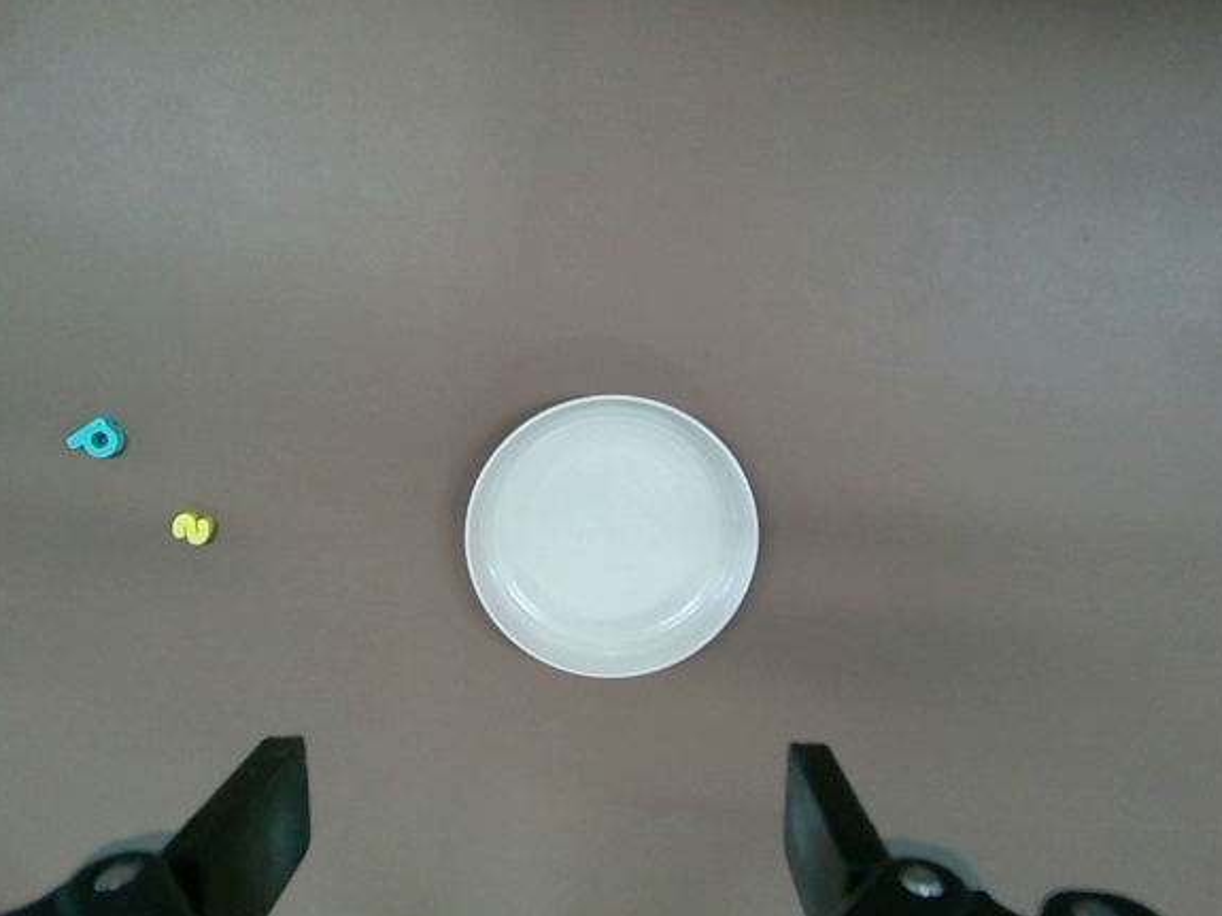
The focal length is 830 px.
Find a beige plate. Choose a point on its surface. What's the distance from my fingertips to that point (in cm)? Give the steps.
Where the fingertips would meet: pixel (554, 761), depth ~ 16.4 cm
Beige plate: pixel (613, 538), depth ~ 57.5 cm
Forward = object depth - fingertip depth = 57.5 - 16.4 = 41.1 cm
Right of the fingertips ~ 1.4 cm
Down from the fingertips ~ -0.7 cm
Straight-line distance = sqrt(forward**2 + right**2 + down**2) = sqrt(41.1**2 + 1.4**2 + (-0.7)**2) = 41.1 cm
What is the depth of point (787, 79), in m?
0.53
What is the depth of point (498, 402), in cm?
56.2
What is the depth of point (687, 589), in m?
0.58
